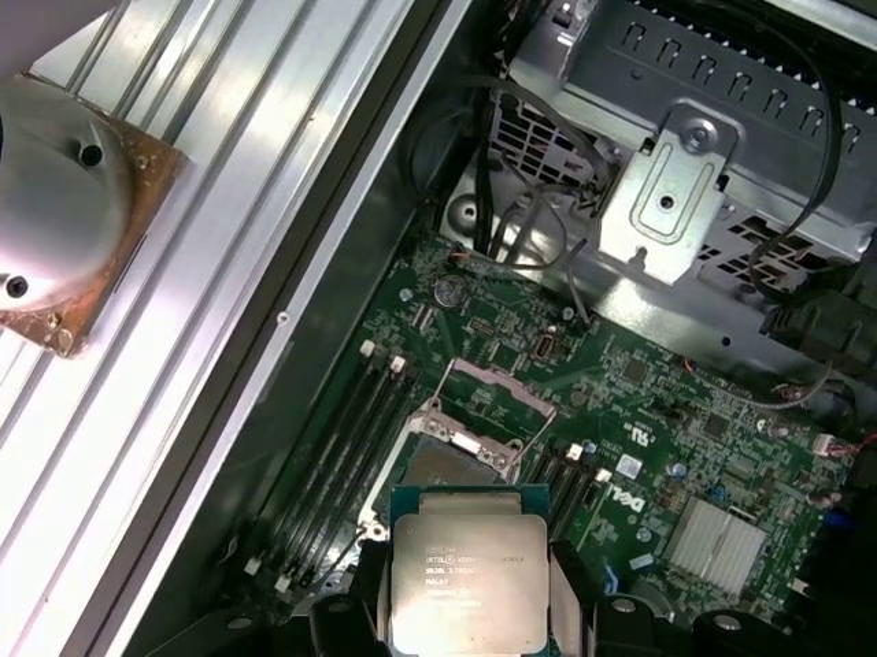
Q: To get to the green circuit board at [632, 407], what vertical direction in the photo does the metal drive bracket at [668, 197] need to move in?
A: down
Q: Is the metal drive bracket at [668, 197] under 2 cm across? True or false?
A: false
Q: Does the green circuit board at [632, 407] need to be pushed right or left to be horizontally centred in the photo?
A: left
